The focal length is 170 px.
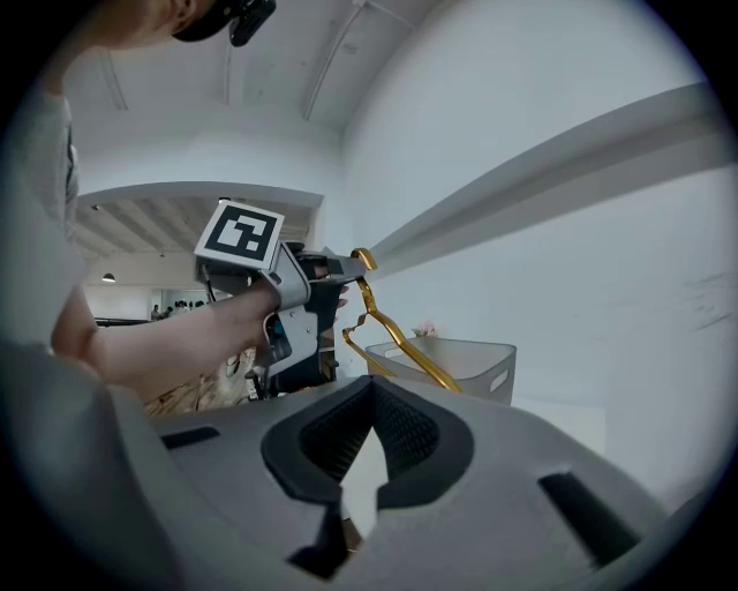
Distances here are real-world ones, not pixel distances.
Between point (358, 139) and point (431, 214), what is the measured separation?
119.9 cm

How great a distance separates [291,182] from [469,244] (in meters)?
1.443

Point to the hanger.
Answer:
(401, 343)

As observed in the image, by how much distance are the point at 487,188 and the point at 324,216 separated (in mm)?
1208

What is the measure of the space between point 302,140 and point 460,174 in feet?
5.656

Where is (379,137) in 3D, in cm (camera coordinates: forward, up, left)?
(92.4, 100.9, -6.7)

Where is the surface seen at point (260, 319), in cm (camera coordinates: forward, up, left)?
(14.6, -2.6, 10.3)

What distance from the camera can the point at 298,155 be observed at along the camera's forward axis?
1317mm

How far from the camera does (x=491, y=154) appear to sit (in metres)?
0.373

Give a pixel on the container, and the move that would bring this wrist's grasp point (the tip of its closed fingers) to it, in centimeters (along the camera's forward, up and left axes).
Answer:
[460,364], offset (36.7, -16.9, -28.4)

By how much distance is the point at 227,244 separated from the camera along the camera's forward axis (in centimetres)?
11.1

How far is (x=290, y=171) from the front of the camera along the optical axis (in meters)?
1.268

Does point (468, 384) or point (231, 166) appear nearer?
point (468, 384)

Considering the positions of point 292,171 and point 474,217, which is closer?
point 474,217

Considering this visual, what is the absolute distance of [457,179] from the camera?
49.4 centimetres

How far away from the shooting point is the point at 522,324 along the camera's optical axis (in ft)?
1.489

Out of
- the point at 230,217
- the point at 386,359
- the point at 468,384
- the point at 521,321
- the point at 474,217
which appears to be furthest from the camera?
the point at 474,217

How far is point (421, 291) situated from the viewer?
87.7 cm

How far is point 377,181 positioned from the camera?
3.124 ft
